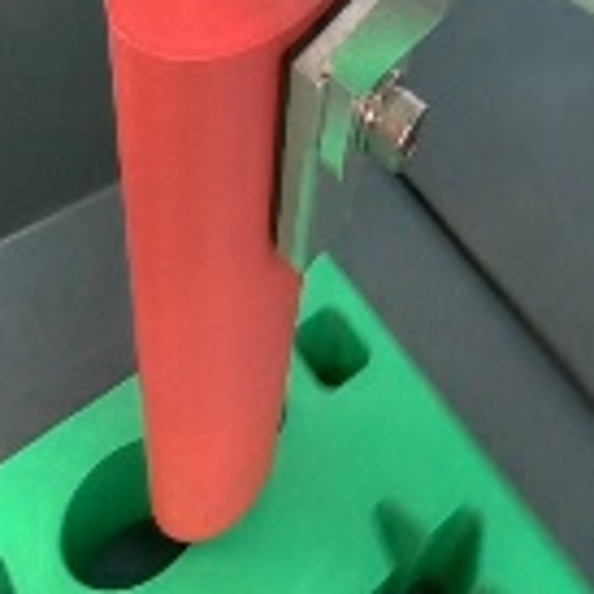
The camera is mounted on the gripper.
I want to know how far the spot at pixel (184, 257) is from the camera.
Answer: ~13.2cm
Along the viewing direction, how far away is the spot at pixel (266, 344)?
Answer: ~16.0cm
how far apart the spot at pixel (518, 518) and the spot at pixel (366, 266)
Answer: ~14.2cm
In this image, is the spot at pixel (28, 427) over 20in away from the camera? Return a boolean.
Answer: false
